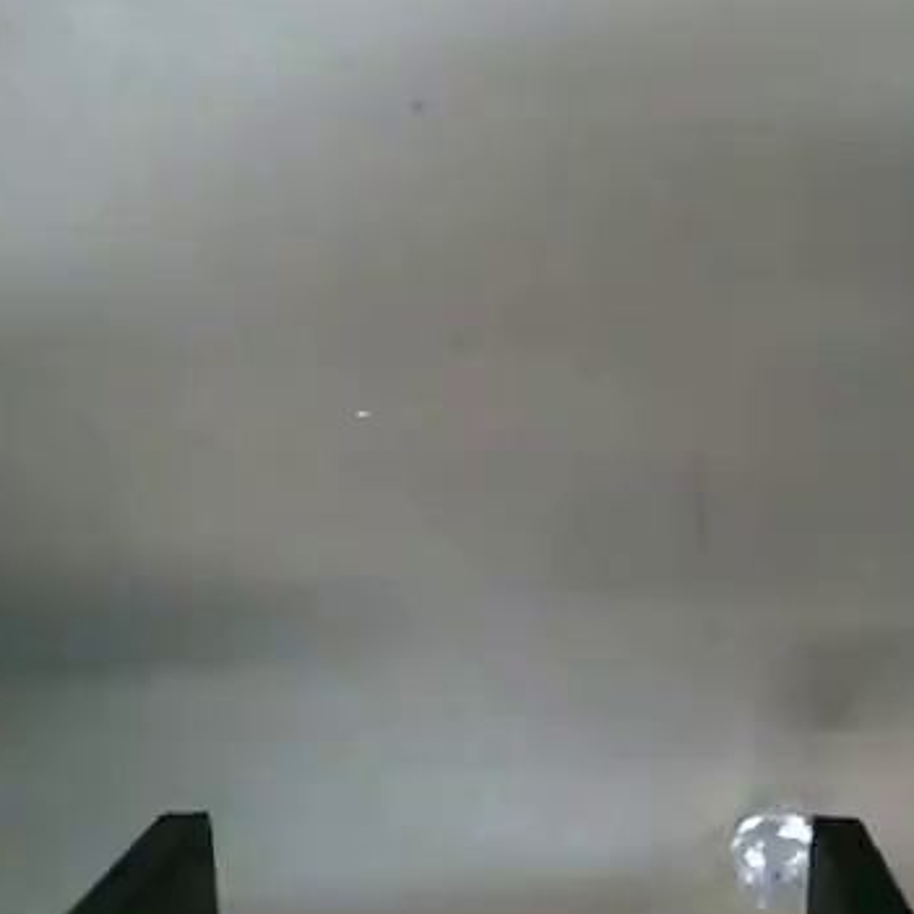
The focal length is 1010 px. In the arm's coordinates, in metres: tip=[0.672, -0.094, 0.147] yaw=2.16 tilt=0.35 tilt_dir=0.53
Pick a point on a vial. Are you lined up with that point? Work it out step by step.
Vial: at (772, 850)
Spot straight below the gripper: (559, 451)
Gap right in the image ~ 0.071 m
Gap up in the image ~ -0.152 m
Image right, in the arm's axes = (cos(yaw), sin(yaw)) = (cos(2.16), sin(2.16)) = (-0.556, 0.831)
Image up, in the arm's axes = (-sin(yaw), cos(yaw)) = (-0.831, -0.556)
Move = gap right * image right + gap up * image up = 0.071 * (-0.556, 0.831) + (-0.152) * (-0.831, -0.556) = (0.087, 0.144) m
Goal = tip + move = (0.672, -0.094) + (0.087, 0.144) = (0.759, 0.050) m
Distance to move = sqrt(0.087**2 + 0.144**2) = 0.168 m
Lined up (within 0.02 m)? 0.168 >= 0.02, so no
